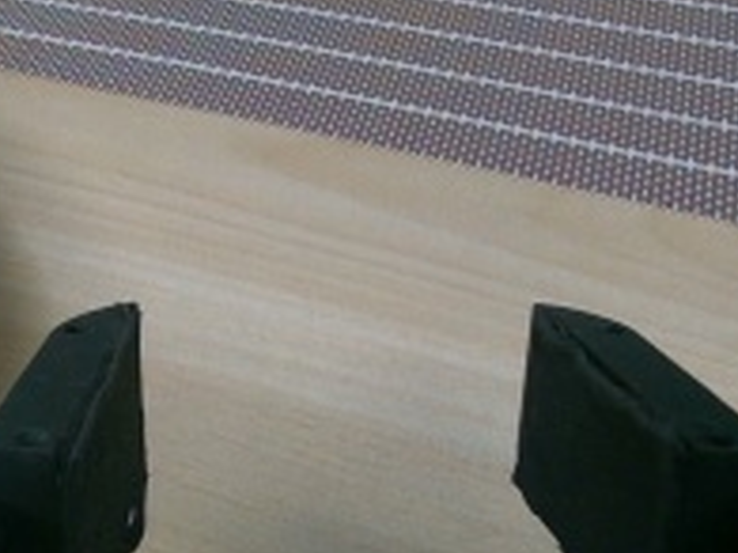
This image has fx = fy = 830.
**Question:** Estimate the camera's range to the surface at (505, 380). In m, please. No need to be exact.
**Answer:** 0.15 meters

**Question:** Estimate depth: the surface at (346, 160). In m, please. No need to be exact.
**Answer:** 0.17 meters

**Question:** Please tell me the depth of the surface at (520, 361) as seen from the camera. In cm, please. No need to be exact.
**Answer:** 15 centimeters

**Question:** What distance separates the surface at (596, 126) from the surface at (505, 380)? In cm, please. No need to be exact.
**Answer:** 6 centimeters

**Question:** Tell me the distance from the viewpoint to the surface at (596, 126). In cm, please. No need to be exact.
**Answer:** 18 centimeters

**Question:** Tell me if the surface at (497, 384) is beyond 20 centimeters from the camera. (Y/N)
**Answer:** N

